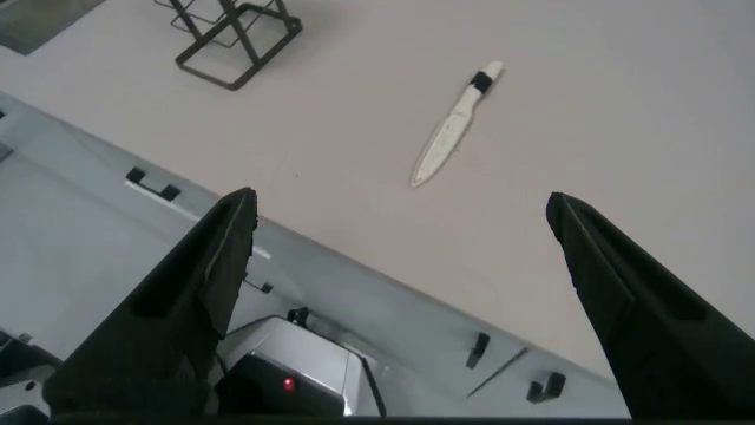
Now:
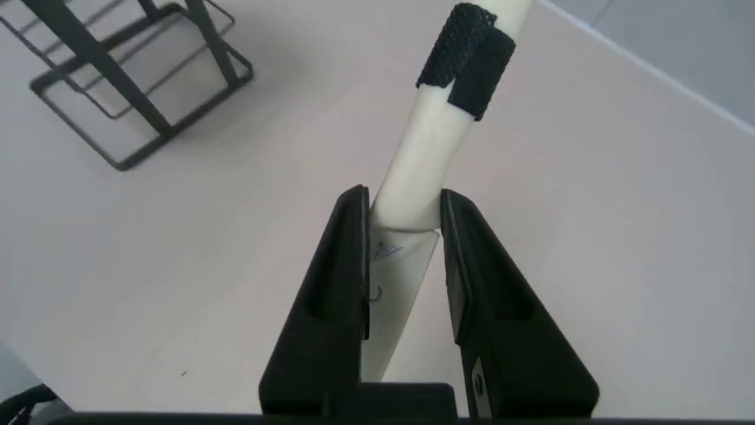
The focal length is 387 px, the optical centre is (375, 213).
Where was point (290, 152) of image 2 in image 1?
[336, 59]
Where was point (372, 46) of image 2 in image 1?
out of view
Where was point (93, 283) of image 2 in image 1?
[231, 145]
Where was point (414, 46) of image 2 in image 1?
out of view
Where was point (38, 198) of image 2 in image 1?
[189, 113]
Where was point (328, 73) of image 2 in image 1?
[351, 15]
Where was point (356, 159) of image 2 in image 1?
[381, 53]
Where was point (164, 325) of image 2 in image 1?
[278, 156]
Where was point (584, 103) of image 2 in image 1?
out of view
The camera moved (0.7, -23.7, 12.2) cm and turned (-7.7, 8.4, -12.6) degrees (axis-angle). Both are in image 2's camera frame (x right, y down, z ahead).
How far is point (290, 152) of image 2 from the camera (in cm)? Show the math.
Same point in image 1: (336, 59)
Lens distortion: small
Corrected for the turn = (336, 59) rotated by (7.7, -8.4, 12.6) degrees = (317, -21)
Parallax in y = -21 - 152 = -173 px
Pixels from centre = -21 - 213 = -234 px
Depth = (focal length * move down - pixels from centre * move ahead) / parallax = (387 * (-23.7) - (-234) * 12.2) / (-173) = (-9171.9 - (-2854.8)) / (-173) = -6317.1 / (-173) = 36.5 cm
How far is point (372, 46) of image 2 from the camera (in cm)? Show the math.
Same point in image 1: out of view, so can't triangulate
Depth by eye: about 43.4 cm
